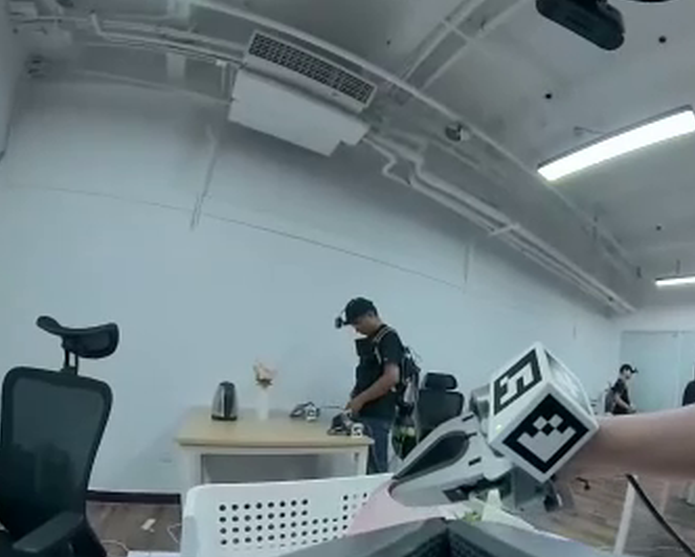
[request] How far is pixel 656,281 from me, looking through this camera? Round it.
[reply] Approx. 10 ft.
[request] whats closer to the camera the basket at pixel 279,511 or pixel 459,76
[reply] The basket at pixel 279,511.
[request] Depth comparison between pixel 174,285 and pixel 361,239: which is farther?
[reply] Pixel 361,239.
[request] Along the viewing direction, how far away is pixel 616,511? Round it.
[reply] Approx. 5 ft.
